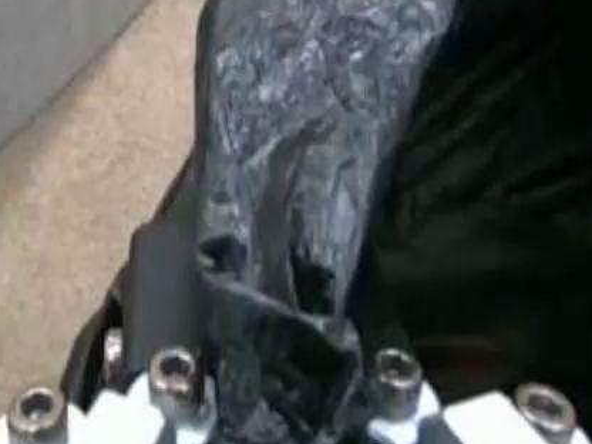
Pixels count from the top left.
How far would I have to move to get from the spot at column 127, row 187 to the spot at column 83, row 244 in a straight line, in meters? approx. 0.056 m
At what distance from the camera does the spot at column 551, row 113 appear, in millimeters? approx. 212 mm
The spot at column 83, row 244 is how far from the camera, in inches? approx. 21.0 in
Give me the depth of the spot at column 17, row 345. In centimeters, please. approx. 48.3 cm
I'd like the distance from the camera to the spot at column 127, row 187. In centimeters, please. approx. 56.6 cm
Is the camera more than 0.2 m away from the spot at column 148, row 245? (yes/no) no
